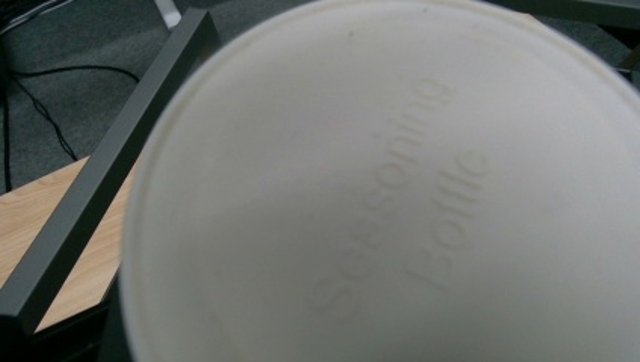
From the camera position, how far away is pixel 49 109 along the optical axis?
1.448m

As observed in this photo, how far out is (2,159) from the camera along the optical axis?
4.396ft

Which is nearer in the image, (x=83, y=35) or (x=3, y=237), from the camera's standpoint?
(x=3, y=237)

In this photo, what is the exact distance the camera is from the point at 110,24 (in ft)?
5.510

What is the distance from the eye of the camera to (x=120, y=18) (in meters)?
1.697

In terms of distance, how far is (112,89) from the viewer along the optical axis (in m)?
1.495

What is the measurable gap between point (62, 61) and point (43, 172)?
2.043 feet

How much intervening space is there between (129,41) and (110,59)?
133mm

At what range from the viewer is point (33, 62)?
156.9cm

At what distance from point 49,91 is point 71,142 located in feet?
1.111

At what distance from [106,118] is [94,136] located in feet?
0.320

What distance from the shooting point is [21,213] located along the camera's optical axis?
1.339 ft

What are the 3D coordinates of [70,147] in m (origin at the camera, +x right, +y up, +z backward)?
(-1.050, 0.144, -1.364)

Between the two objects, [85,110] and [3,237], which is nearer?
[3,237]

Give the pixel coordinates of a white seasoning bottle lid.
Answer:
(393, 196)

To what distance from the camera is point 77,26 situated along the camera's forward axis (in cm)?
167.9

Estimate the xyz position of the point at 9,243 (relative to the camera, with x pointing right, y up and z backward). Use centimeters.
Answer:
(-36.5, -7.3, -38.3)
